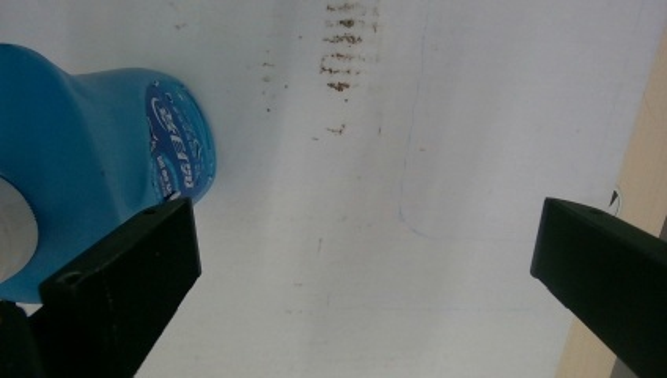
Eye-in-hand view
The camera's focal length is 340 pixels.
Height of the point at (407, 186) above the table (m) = 0.000
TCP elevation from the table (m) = 0.163
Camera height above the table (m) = 0.269
